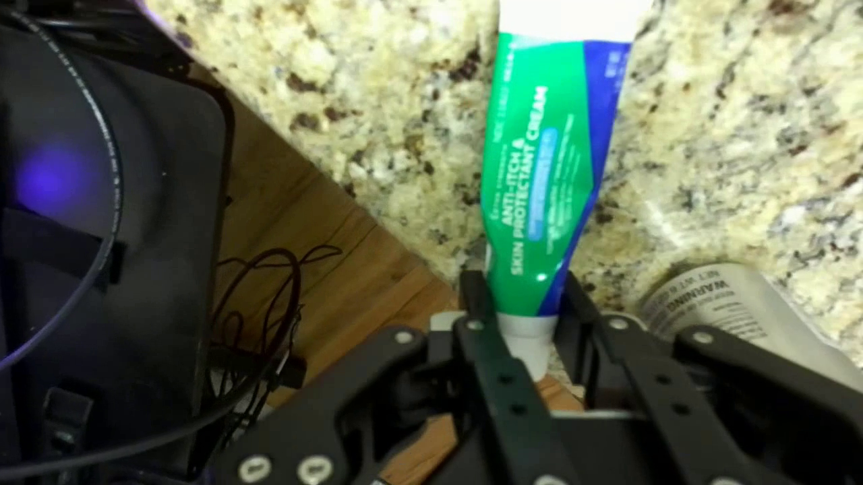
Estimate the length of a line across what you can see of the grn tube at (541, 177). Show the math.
Physical size ≈ 3.3 cm
Edge pixels: (483, 163), (597, 192)
Size in the image = √((597 - 483)² + (192 - 163)²) = 118 px
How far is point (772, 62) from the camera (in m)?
0.15
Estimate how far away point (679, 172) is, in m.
0.16
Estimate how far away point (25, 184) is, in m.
0.33
